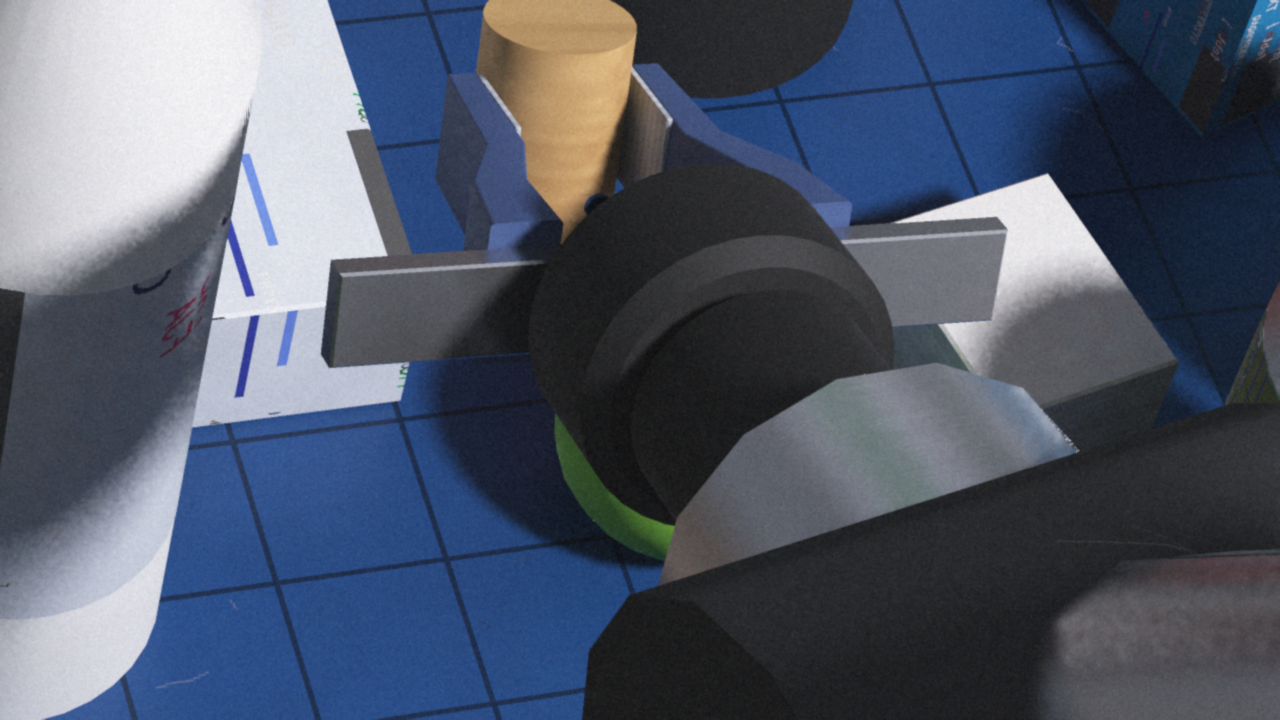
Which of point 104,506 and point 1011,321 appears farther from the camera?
point 1011,321

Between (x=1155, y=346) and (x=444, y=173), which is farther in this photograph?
(x=1155, y=346)

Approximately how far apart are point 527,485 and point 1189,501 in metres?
0.426

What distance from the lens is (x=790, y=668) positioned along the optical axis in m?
0.755

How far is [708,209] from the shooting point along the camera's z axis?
35.74 inches

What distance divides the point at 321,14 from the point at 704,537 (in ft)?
1.346

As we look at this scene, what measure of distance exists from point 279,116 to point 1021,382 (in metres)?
0.180

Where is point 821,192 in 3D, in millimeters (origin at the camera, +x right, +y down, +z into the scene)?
(33, -30, 952)

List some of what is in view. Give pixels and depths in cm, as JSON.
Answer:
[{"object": "cylinder", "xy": [562, 91], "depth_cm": 97.6}]

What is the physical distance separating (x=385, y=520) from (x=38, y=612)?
0.358 ft

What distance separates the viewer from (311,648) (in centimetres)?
116.5

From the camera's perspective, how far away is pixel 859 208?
127.3 cm

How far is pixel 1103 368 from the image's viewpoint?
1.216 m

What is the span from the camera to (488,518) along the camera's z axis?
47.08 inches

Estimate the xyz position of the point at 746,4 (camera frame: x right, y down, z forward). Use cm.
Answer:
(2.5, -8.5, 125.9)

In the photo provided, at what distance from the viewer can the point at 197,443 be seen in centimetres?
119.4

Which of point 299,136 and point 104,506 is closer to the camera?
point 104,506

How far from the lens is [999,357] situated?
1.212 metres
